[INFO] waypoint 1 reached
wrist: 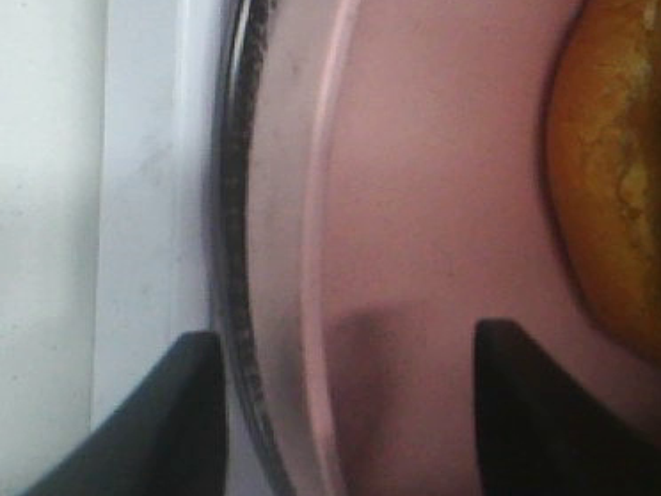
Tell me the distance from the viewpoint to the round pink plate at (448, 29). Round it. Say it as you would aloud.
fifteen centimetres

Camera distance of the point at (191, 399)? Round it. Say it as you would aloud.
ten centimetres

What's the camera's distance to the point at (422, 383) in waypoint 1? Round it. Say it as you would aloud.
sixteen centimetres

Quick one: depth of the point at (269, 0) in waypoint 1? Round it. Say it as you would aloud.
twelve centimetres

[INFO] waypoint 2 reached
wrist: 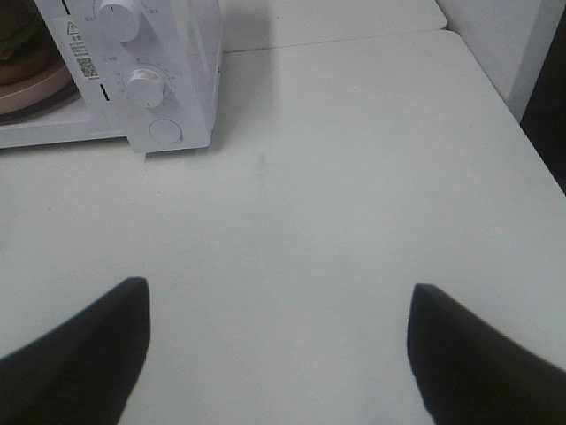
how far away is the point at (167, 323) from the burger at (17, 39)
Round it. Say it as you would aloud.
forty centimetres

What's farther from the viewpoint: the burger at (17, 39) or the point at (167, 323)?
the burger at (17, 39)

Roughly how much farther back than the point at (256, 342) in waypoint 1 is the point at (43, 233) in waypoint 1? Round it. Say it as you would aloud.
four centimetres

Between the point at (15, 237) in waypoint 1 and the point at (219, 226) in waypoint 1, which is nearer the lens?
the point at (219, 226) in waypoint 1

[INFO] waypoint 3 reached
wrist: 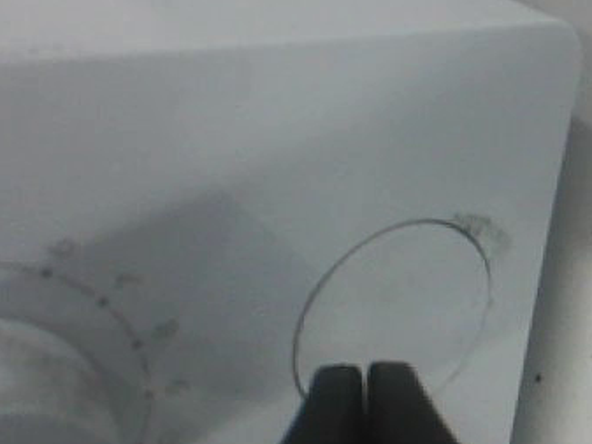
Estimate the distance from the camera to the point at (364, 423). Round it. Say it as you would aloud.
ten centimetres

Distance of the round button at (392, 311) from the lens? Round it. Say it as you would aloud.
twelve centimetres

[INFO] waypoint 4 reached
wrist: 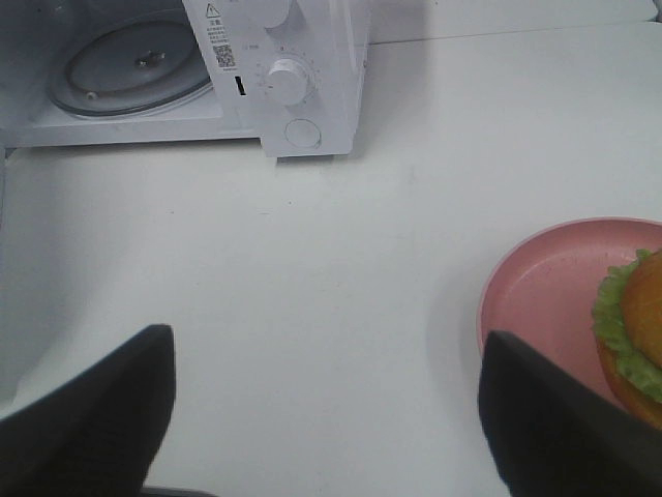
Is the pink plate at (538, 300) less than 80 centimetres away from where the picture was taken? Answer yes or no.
yes

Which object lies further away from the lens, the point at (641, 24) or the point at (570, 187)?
the point at (641, 24)

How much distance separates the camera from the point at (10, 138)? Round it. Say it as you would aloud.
fifty-six centimetres

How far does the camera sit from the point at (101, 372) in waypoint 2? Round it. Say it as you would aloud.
nine centimetres

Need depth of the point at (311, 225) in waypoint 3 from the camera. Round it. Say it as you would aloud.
eleven centimetres

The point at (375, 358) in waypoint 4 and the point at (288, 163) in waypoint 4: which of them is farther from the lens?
the point at (288, 163) in waypoint 4

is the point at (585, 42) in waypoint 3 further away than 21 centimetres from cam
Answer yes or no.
no

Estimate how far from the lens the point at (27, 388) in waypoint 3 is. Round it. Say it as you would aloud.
nine centimetres

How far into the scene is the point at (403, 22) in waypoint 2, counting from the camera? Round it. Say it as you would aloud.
seventy centimetres

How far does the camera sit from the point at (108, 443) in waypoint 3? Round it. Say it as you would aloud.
ten centimetres

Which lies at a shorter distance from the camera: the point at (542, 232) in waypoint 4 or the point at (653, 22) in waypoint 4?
the point at (542, 232) in waypoint 4

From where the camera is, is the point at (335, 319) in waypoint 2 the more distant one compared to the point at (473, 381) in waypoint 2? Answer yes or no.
yes

